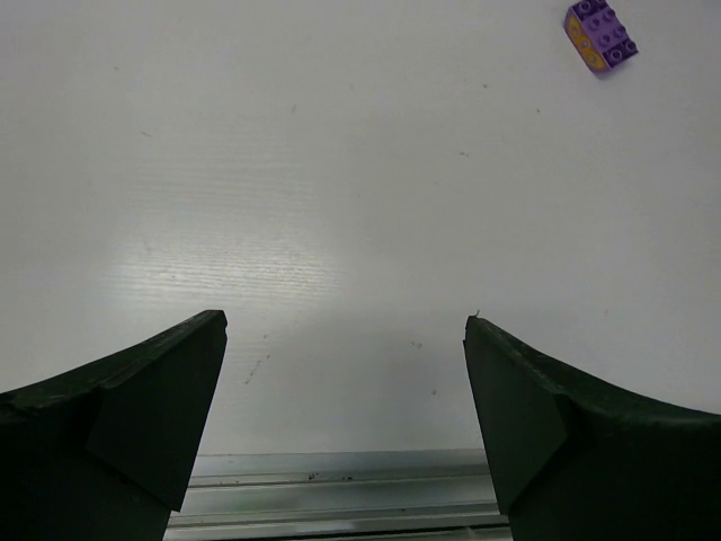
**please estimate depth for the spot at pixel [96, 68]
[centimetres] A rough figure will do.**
34

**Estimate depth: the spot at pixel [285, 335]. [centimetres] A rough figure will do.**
34

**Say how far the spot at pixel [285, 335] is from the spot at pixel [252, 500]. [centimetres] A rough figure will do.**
13

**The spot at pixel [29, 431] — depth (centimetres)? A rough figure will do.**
6

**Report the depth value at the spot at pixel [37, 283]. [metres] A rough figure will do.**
0.32

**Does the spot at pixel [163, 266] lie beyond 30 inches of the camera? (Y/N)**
N

